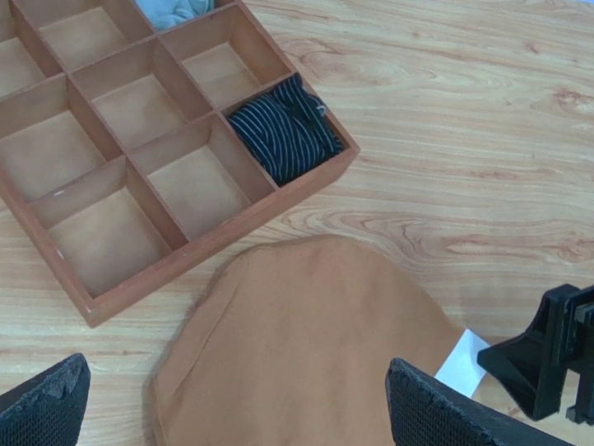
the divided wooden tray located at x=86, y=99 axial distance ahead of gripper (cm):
30
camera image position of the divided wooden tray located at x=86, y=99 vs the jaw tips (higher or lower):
higher
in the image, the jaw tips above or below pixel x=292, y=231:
below
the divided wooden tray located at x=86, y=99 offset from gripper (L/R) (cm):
12 left
